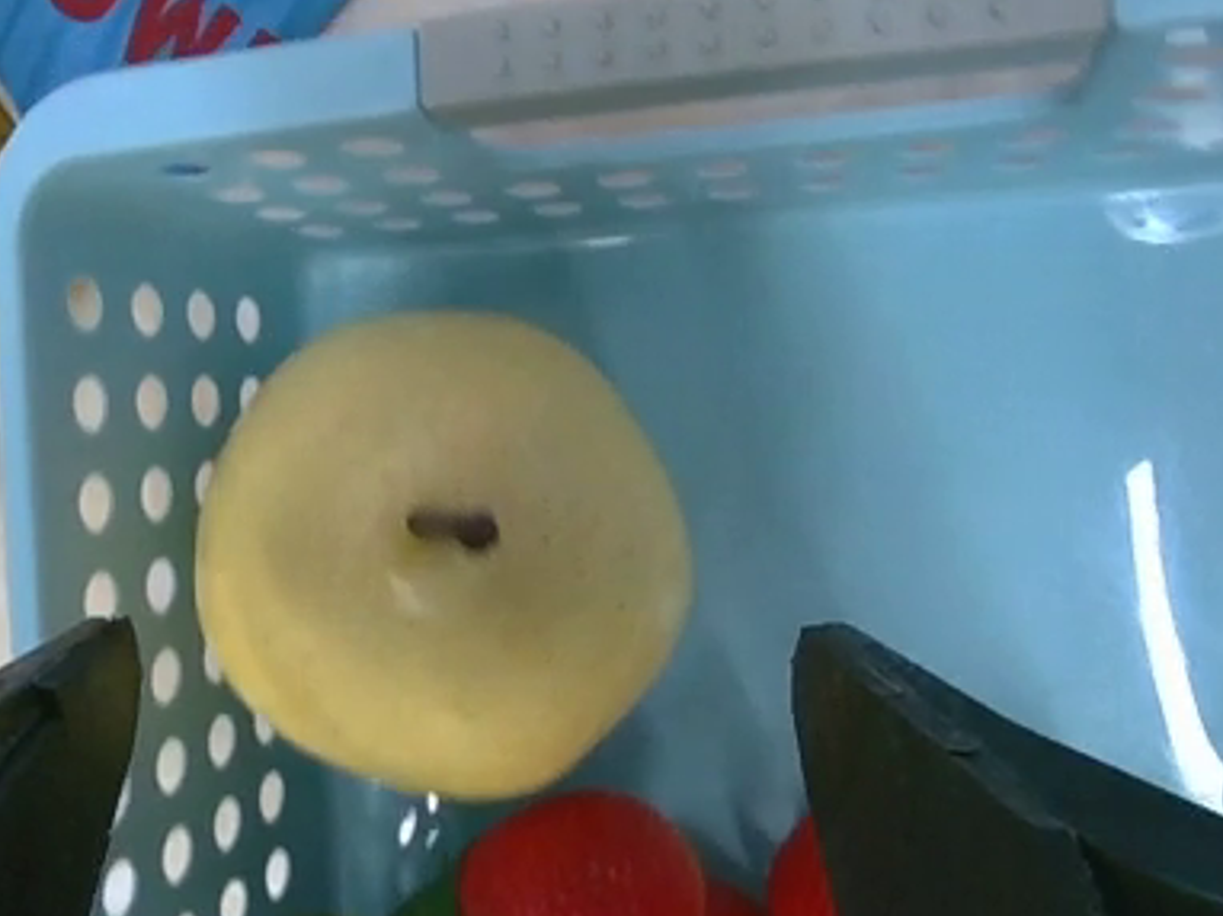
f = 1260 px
Measure the width of the yellow pear @ column 446, row 552 from the image. No need to be exact.
Roughly 7cm
i need the depth for the yellow pear @ column 446, row 552
No need to be exact.
Roughly 15cm
